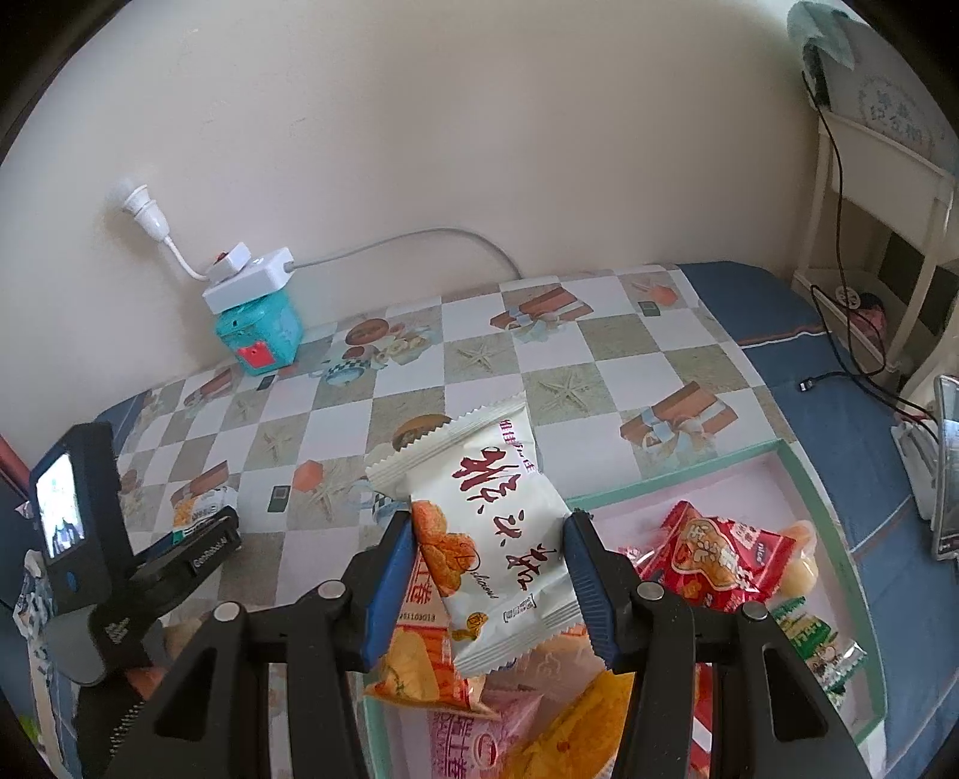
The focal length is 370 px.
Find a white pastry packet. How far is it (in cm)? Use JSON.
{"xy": [487, 518], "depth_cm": 11.7}
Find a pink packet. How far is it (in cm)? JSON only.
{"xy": [471, 737], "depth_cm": 12.1}
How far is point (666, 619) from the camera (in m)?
0.065
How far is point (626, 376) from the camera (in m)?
0.296
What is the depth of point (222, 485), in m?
0.285
